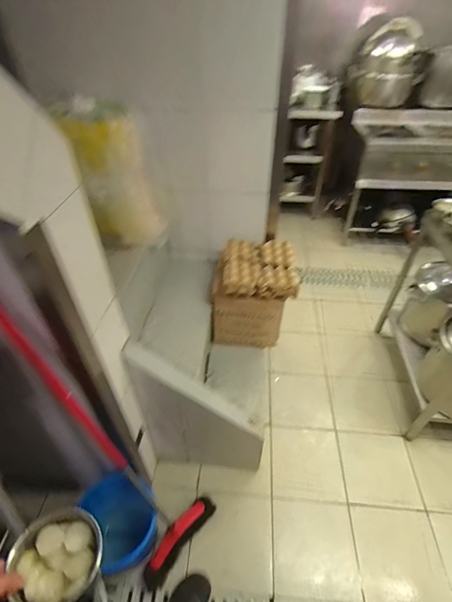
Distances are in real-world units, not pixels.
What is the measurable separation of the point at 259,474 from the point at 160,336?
70.0cm

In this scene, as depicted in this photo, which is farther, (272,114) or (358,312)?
(358,312)

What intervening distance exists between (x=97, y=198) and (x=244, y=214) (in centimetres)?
62.5

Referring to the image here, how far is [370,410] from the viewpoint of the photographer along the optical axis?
1592 mm

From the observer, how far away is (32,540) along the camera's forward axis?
19.29 inches

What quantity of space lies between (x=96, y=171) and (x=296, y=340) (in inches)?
53.53

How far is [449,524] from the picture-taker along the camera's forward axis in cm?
124.3

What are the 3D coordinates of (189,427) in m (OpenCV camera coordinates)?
(-0.149, 0.510, 1.318)

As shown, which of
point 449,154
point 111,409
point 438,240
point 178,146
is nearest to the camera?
point 111,409

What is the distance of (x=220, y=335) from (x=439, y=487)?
108.5 centimetres

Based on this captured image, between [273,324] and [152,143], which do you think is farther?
[273,324]

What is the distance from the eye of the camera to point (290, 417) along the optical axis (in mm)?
1585

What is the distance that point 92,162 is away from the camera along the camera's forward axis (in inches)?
40.16

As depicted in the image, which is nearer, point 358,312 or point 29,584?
point 29,584

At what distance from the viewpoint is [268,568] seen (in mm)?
1148

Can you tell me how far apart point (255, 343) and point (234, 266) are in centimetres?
37.2

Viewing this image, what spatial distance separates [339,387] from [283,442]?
16.96 inches

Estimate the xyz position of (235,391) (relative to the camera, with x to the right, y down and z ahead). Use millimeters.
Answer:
(39, 370, 1340)

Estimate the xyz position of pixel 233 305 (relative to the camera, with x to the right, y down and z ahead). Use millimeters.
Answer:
(32, 20, 1335)

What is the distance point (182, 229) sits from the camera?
1.375 m

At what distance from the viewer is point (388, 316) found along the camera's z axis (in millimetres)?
1890

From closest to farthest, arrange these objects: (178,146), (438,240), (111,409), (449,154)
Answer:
1. (111,409)
2. (178,146)
3. (438,240)
4. (449,154)

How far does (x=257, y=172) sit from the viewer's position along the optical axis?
135.2cm
